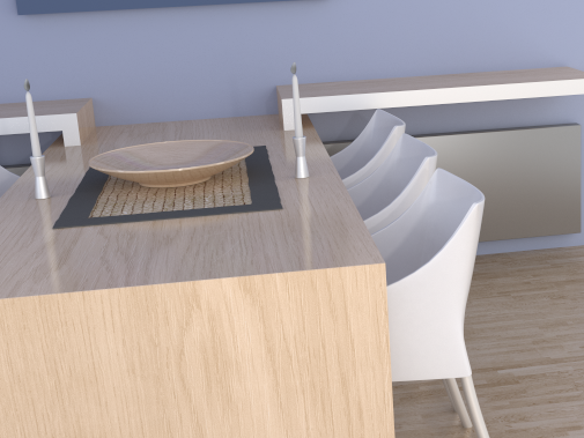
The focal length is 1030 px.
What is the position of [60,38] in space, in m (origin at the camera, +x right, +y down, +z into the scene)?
(-0.94, -0.74, 4.35)

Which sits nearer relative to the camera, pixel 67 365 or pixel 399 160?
pixel 67 365

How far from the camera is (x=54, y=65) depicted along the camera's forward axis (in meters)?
4.37

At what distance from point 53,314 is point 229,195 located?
0.87 meters

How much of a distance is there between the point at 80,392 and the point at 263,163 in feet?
4.33

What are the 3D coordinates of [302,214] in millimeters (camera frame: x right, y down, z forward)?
(28, -12, 2686)

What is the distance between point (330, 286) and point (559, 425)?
1111 millimetres

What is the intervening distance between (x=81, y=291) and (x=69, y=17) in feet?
7.88

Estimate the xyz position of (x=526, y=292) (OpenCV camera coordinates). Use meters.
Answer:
(0.96, 0.30, 4.11)

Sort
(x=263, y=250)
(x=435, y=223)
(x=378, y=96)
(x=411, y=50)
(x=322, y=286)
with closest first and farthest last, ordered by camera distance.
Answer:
(x=322, y=286) → (x=263, y=250) → (x=435, y=223) → (x=378, y=96) → (x=411, y=50)

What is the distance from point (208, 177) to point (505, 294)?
4.99ft

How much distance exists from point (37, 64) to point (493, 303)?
6.90ft

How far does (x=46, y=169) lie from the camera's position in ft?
11.7

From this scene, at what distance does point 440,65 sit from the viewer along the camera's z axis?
14.6 ft

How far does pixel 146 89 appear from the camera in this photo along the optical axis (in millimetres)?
4414

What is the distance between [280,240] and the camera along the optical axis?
8.03 feet

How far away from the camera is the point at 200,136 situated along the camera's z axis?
400 centimetres

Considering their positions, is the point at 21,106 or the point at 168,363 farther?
the point at 21,106

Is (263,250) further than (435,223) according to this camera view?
No

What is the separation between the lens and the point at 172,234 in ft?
8.49

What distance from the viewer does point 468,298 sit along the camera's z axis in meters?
4.10

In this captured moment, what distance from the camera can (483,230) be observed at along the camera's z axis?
4567mm

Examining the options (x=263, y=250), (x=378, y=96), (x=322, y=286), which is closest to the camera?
(x=322, y=286)
